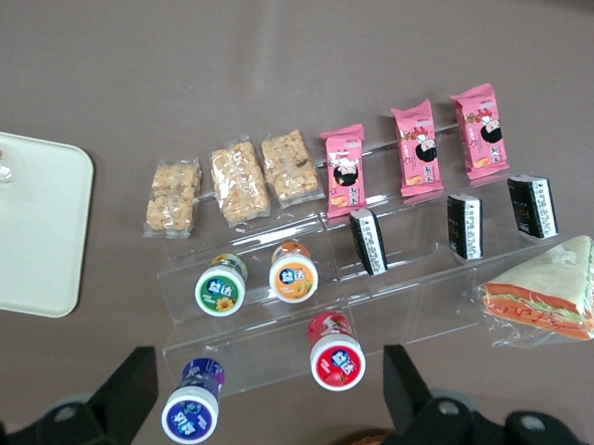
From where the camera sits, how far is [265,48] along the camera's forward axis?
1.826 feet

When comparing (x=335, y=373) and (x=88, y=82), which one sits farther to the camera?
(x=88, y=82)

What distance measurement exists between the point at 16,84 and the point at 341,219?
1.658ft

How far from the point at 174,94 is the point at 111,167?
0.471ft

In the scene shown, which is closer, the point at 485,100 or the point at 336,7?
the point at 485,100

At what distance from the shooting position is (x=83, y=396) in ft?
2.046

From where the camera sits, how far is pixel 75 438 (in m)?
0.086

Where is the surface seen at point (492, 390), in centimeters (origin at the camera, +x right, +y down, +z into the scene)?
(33.1, 28.3, 65.1)

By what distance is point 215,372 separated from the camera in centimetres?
45.0

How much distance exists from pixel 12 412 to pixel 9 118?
1.521ft

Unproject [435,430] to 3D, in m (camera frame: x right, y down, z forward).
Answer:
(0.031, 0.047, 0.087)

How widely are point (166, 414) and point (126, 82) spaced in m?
0.446

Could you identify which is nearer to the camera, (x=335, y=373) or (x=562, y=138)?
(x=335, y=373)

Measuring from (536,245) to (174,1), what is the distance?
1.931 ft

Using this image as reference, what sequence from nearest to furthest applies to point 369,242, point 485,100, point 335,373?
point 335,373 → point 369,242 → point 485,100

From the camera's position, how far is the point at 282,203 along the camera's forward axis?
1.771ft

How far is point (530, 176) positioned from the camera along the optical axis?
1.607ft

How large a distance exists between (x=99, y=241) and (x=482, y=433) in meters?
0.606

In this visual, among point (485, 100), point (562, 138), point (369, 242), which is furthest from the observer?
point (562, 138)

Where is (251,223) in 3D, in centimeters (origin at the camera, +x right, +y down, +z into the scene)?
(-6.9, 0.1, 59.2)

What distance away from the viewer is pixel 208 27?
1.802ft

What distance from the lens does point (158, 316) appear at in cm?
61.1

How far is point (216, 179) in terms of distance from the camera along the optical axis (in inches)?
21.89
